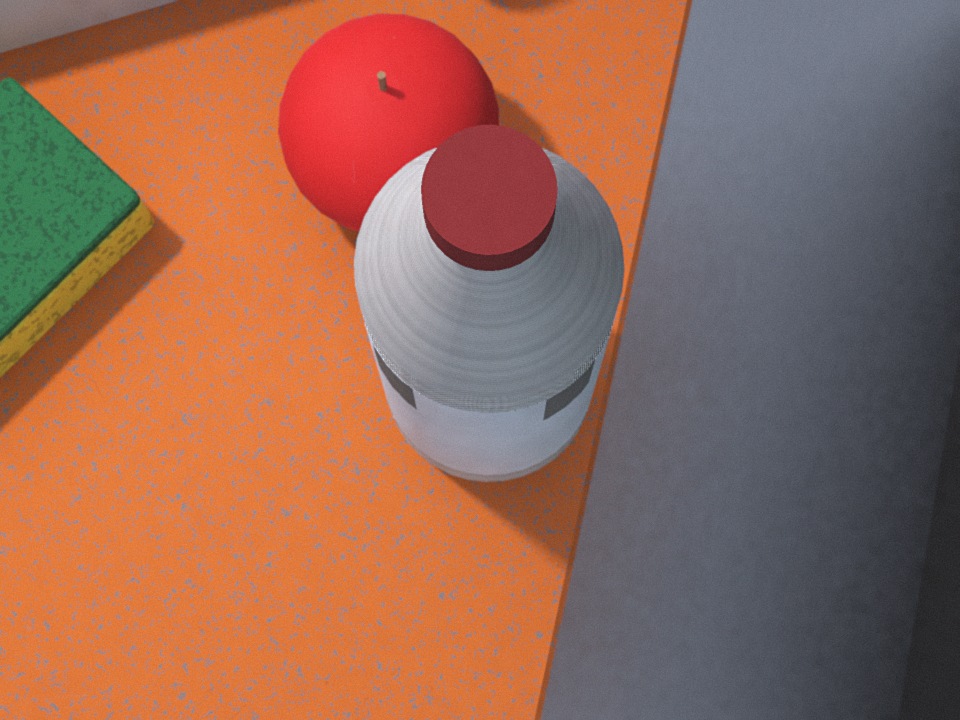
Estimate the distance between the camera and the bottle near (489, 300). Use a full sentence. Relative to the camera, the bottle near (489, 300) sits at a depth of 39.9 centimetres.
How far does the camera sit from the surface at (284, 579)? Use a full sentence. The surface at (284, 579) is at a depth of 55.5 centimetres.
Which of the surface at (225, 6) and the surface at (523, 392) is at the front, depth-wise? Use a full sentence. Of the surface at (225, 6) and the surface at (523, 392), the lower depth value goes to the surface at (523, 392).
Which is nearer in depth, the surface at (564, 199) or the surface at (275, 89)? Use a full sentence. Comparing the surface at (564, 199) with the surface at (275, 89), the nearer to the camera is the surface at (564, 199).
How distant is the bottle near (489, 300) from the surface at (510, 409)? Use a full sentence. The surface at (510, 409) and the bottle near (489, 300) sit about 5.2 centimetres from each other.
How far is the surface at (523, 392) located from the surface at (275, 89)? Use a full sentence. The direct distance between the surface at (523, 392) and the surface at (275, 89) works out to 21.2 centimetres.
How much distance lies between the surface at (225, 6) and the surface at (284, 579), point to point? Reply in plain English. Straight-line distance, the surface at (225, 6) to the surface at (284, 579): 20.2 centimetres.
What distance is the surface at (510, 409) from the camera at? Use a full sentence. The depth of the surface at (510, 409) is 44.3 centimetres.
